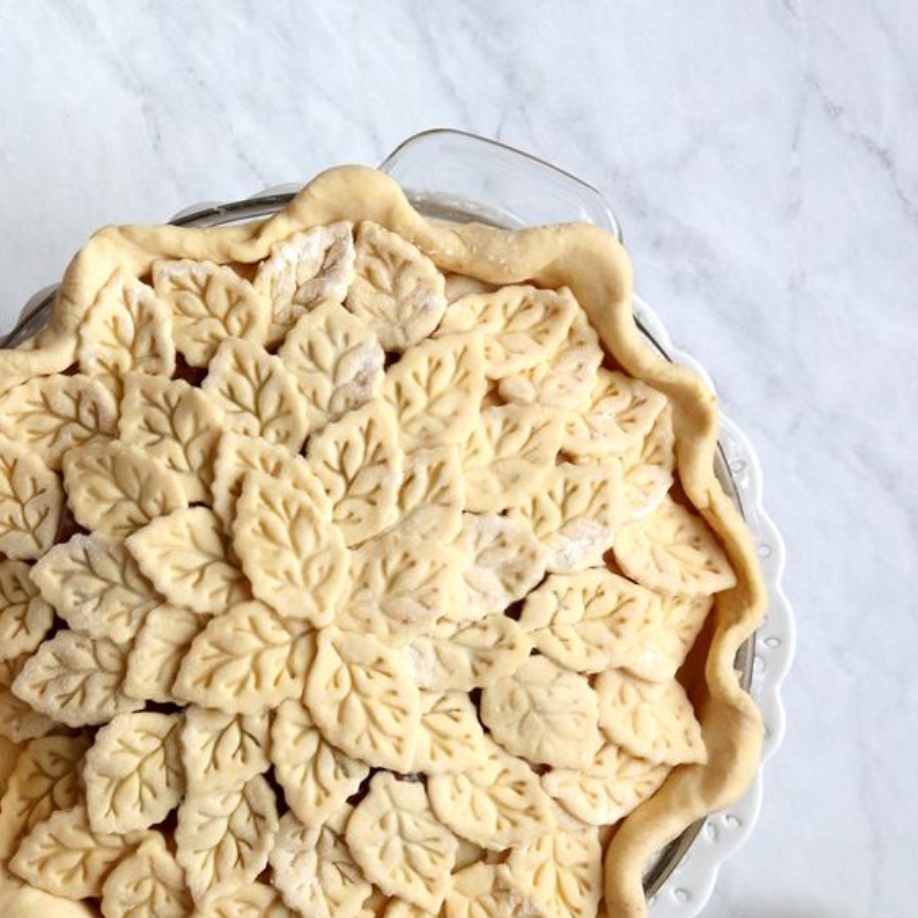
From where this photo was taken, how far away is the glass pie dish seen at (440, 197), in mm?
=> 670 mm.
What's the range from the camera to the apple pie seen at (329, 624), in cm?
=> 59.2 cm.
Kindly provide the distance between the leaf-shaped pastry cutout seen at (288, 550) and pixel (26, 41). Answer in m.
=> 0.256 m.
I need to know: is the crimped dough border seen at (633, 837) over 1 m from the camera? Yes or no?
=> No.
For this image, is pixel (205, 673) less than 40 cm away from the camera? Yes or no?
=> No.
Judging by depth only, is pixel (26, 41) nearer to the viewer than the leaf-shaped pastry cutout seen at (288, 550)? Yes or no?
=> No.
